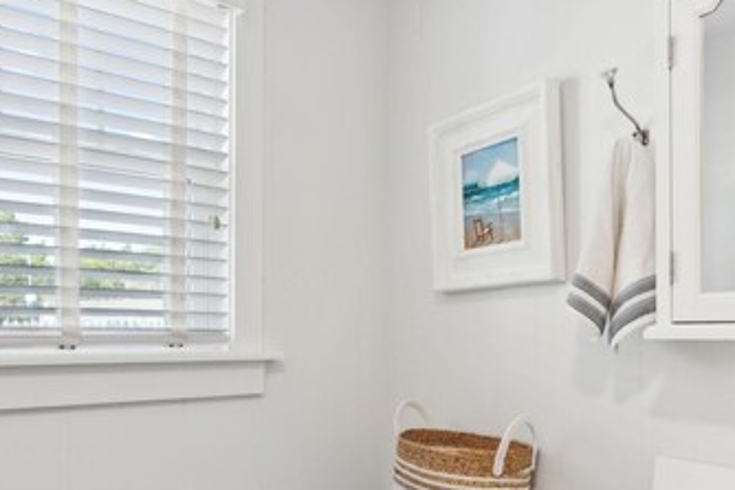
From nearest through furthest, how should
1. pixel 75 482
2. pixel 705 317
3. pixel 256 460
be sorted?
pixel 705 317, pixel 75 482, pixel 256 460

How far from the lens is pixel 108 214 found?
63.0 inches

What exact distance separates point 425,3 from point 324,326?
96cm

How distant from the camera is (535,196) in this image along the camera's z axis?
1.56 meters

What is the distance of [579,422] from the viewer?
144cm

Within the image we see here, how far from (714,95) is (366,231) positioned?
102 centimetres

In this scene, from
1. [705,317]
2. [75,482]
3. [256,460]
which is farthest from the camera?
[256,460]

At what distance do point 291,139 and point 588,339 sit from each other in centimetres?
96

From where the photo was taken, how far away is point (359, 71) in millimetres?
2062

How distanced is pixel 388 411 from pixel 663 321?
3.19ft

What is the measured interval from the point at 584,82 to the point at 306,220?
80 cm

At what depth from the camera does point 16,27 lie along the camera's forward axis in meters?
1.53

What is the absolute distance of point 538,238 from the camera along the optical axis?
155 cm

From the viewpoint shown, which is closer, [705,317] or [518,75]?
[705,317]

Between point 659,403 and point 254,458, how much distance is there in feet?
3.30

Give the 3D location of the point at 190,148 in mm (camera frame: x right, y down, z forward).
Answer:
(-447, -235, 1739)

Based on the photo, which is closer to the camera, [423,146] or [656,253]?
[656,253]

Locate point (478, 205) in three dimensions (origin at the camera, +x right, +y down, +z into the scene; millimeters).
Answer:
(280, -93, 1714)

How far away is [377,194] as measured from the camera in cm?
205

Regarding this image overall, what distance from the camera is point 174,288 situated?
1.67m

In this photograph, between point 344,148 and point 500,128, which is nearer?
point 500,128

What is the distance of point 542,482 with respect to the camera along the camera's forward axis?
1.50 meters

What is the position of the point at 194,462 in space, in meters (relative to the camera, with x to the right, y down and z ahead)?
(-0.43, 0.55, 1.62)
